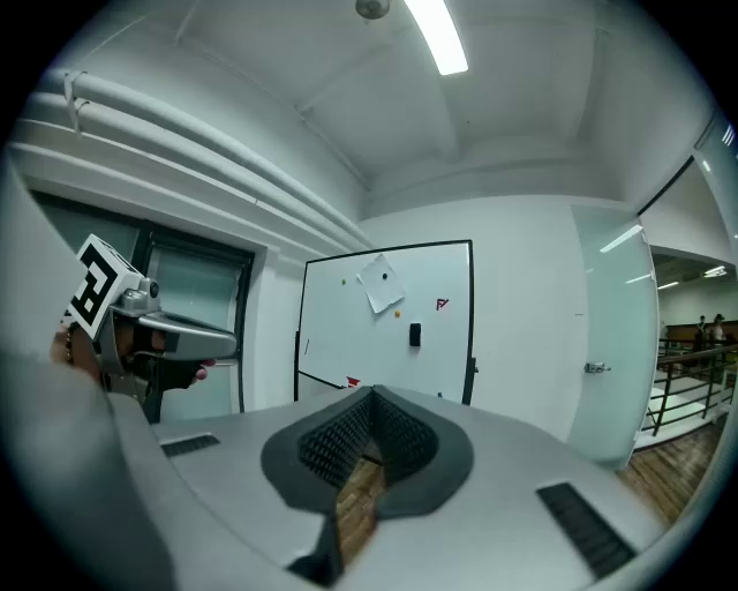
nearest pick (the spot at pixel (418, 297), the spot at pixel (339, 291)): spot at pixel (418, 297)
measured depth of the spot at pixel (505, 253) (feet): 4.2
Euclidean the spot at pixel (291, 339)–the spot at pixel (505, 253) (feet): 6.7
the spot at pixel (418, 297) to the spot at pixel (490, 167) dist (feet): 6.4
